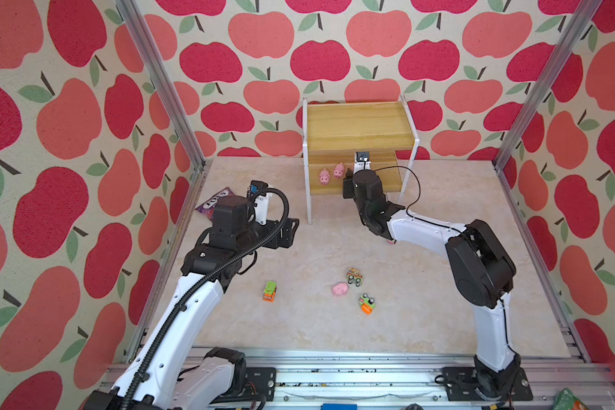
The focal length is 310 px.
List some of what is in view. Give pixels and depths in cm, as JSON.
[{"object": "yellow green toy car", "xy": [354, 276], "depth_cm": 90.3}, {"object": "orange green toy car", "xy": [269, 293], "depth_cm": 87.8}, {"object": "purple candy bag", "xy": [207, 207], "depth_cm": 106.2}, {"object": "orange toy car with eyes", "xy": [367, 303], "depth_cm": 86.0}]
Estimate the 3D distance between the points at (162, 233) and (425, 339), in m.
0.864
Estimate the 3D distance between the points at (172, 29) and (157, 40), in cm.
5.8
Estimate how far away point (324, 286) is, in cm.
91.6
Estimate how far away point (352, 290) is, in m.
0.905
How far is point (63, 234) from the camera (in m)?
0.646
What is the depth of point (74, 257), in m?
0.674
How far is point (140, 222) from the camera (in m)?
0.902
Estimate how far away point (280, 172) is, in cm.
120.4
